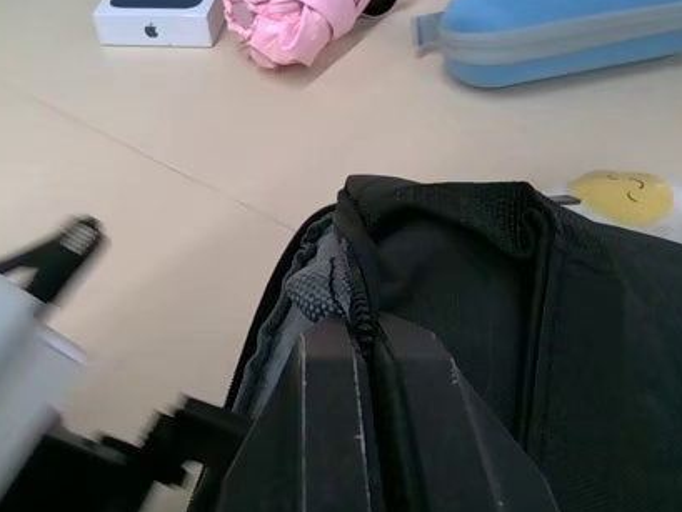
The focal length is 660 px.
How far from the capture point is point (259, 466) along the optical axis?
6.3cm

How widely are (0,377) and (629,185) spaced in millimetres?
302

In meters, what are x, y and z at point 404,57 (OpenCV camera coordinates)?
(0.046, -0.145, 0.487)

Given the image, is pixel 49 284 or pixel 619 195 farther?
pixel 619 195

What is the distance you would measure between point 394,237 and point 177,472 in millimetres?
90

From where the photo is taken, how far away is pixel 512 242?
0.447 feet

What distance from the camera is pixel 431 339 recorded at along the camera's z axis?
3.36 inches

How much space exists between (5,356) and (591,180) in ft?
0.976

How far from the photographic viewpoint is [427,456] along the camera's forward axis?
0.063 metres

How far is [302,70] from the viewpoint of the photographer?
0.476m

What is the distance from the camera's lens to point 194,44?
505 mm

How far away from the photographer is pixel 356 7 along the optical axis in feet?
1.630

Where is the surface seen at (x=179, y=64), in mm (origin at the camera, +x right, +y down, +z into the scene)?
(-121, -143, 487)

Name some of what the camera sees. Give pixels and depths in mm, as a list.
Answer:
- white plush duck (636, 199): 326 mm

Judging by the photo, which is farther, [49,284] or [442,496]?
[49,284]

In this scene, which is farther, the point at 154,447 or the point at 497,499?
the point at 154,447

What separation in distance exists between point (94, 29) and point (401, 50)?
9.99 inches

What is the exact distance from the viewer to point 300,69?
18.74 inches
